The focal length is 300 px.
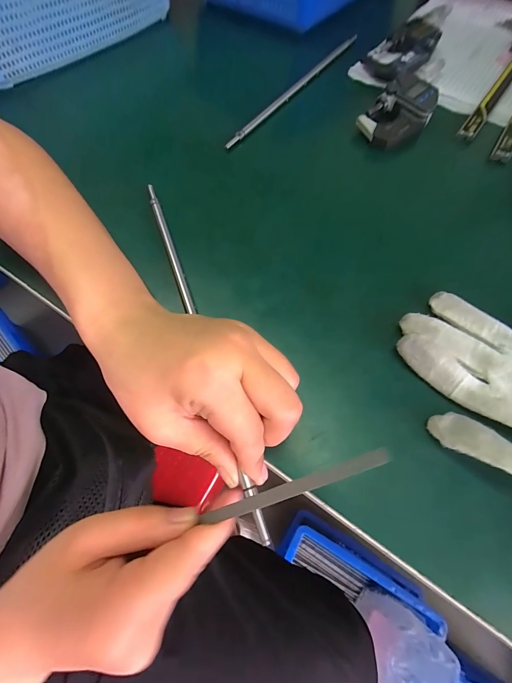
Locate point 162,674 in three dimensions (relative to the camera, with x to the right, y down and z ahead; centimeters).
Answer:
(-8.6, 30.6, 27.4)

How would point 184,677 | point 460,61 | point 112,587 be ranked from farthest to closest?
point 460,61, point 184,677, point 112,587

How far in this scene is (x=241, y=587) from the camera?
13.24 inches

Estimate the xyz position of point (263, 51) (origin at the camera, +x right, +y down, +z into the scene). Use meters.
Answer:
(0.010, -0.416, 0.432)

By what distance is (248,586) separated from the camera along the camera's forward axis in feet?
1.109

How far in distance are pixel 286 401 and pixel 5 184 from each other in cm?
21.3

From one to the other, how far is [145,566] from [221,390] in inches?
3.67

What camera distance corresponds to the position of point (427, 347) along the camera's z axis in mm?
187

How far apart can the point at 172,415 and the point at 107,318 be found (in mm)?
64

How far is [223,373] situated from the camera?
135mm

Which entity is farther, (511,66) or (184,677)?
(511,66)

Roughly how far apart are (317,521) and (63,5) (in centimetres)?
93.1

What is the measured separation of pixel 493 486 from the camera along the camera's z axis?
164 millimetres

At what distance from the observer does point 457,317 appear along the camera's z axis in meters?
0.202

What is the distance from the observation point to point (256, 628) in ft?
1.010

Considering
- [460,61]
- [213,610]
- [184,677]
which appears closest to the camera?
[184,677]

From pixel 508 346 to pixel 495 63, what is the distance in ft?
1.243

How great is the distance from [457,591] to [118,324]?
0.710ft

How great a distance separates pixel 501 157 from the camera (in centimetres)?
27.6

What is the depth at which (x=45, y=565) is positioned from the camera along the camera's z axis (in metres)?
0.148

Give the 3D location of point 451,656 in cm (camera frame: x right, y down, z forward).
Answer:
(26.5, 42.9, 40.8)

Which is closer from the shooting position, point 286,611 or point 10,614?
point 10,614

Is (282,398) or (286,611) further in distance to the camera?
(286,611)
